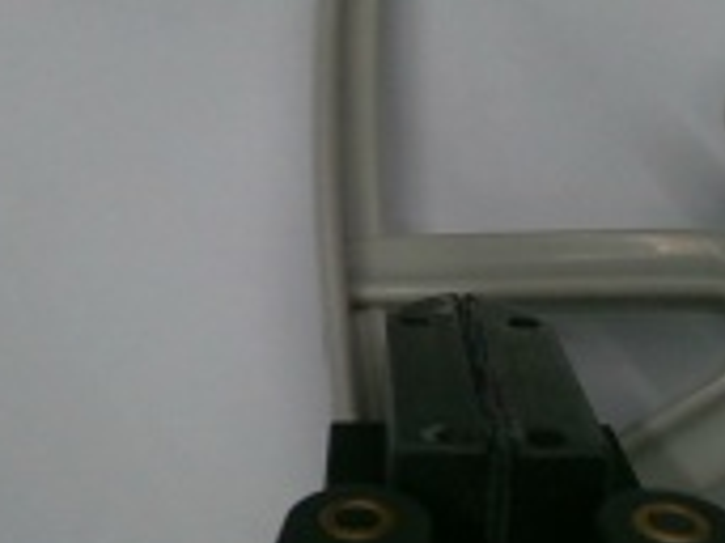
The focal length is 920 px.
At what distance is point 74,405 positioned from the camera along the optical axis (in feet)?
0.427

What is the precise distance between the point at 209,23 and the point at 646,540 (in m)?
0.112

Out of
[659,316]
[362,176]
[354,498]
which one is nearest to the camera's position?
[354,498]

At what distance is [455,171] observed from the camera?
13.5cm

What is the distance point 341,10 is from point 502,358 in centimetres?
7.6

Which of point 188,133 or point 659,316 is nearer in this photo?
point 659,316

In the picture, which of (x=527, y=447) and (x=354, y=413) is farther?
(x=354, y=413)

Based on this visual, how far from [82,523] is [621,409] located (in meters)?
0.073

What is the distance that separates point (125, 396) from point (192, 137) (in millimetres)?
41

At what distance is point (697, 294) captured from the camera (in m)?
0.102

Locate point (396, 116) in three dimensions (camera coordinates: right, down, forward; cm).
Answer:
(0.5, -2.3, 14.0)

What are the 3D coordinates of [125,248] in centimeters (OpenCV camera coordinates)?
(-3.6, -0.3, 13.8)

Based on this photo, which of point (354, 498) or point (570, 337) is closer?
point (354, 498)

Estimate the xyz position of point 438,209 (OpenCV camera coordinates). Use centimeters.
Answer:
(1.0, -0.8, 12.4)

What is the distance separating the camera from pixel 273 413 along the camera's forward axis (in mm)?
126

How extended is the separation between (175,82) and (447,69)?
43mm

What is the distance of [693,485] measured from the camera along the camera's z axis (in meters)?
0.092

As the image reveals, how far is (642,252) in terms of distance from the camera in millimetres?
104

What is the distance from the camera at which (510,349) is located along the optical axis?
92mm

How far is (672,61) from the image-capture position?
5.44 inches

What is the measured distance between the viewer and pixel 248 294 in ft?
0.437

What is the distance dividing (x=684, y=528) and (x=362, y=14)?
98 millimetres

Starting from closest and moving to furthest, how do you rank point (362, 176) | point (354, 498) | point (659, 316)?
1. point (354, 498)
2. point (659, 316)
3. point (362, 176)
